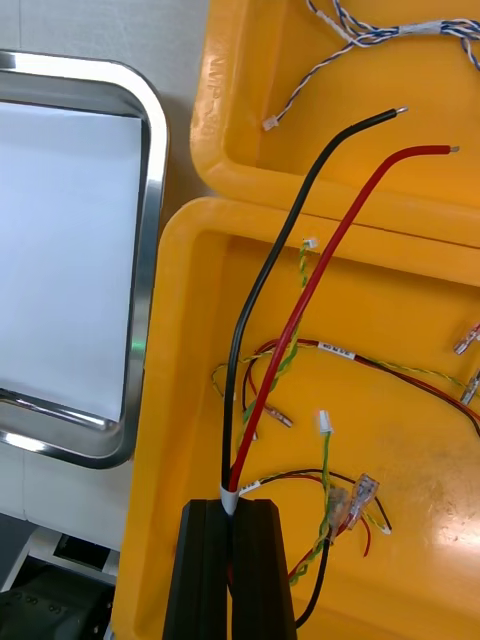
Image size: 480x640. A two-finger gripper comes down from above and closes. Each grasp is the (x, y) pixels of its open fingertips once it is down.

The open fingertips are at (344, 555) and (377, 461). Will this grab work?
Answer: No

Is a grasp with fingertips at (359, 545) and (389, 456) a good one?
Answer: No

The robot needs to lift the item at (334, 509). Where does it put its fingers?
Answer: [[295, 511], [365, 513]]

